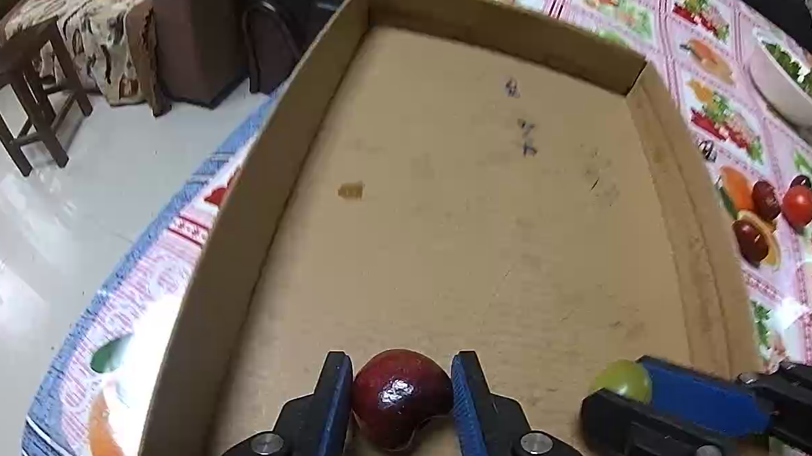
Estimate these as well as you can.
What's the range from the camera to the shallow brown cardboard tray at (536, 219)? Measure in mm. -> It's about 181mm away.
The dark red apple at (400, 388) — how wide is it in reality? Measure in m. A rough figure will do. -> About 0.03m, judging by the image.
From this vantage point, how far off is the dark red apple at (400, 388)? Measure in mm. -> Depth: 112mm.
